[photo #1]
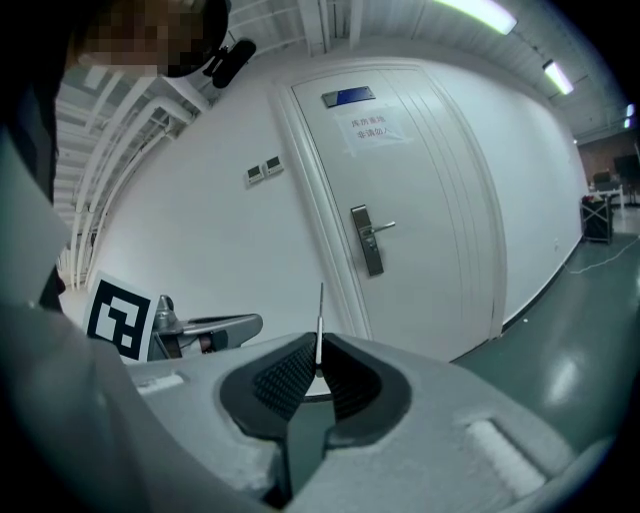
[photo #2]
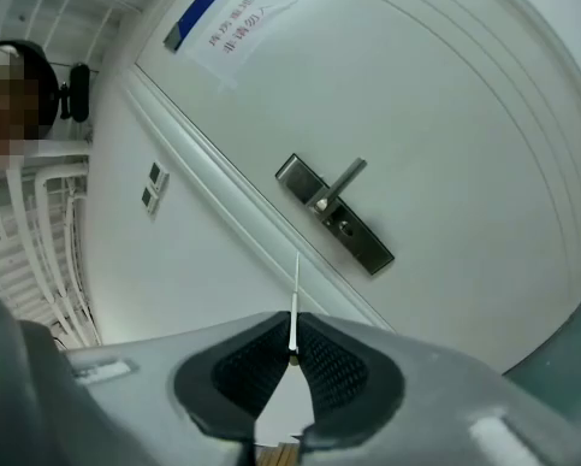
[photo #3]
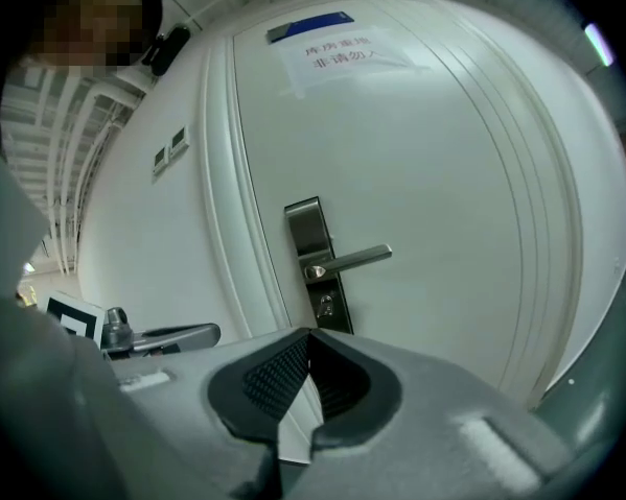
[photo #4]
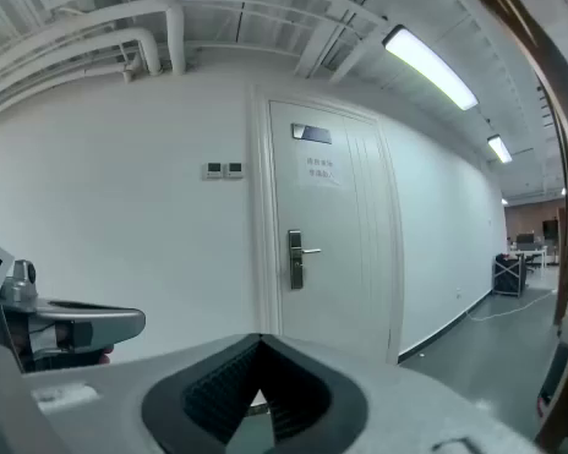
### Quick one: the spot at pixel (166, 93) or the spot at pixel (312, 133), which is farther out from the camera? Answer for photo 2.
The spot at pixel (166, 93) is more distant.

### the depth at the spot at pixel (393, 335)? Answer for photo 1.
Somewhere near 71.7 centimeters.

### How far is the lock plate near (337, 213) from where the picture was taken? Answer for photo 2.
It's about 38.0 centimeters away.

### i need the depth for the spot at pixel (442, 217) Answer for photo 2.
Estimated at 31.7 centimeters.

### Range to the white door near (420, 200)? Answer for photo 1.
62.5 centimeters from the camera.

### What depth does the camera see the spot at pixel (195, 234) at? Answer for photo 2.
Maybe 53.5 centimeters.

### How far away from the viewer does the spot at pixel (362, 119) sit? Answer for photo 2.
Approximately 31.2 centimeters.

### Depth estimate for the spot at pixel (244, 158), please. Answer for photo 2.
The camera is 41.8 centimeters from the spot at pixel (244, 158).

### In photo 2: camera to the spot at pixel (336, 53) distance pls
That's 27.8 centimeters.

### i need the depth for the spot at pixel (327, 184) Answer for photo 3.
27.8 centimeters.

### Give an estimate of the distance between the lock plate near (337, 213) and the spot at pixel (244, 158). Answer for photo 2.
roughly 25.9 centimeters

